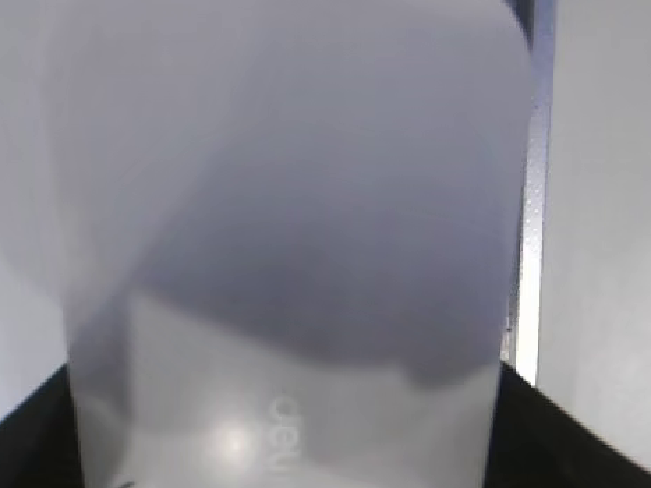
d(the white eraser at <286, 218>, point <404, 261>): 0.017 m
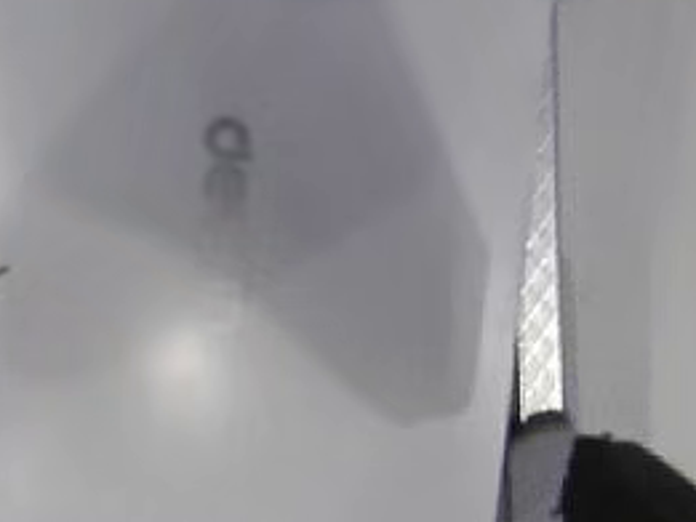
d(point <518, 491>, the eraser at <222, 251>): 0.064 m
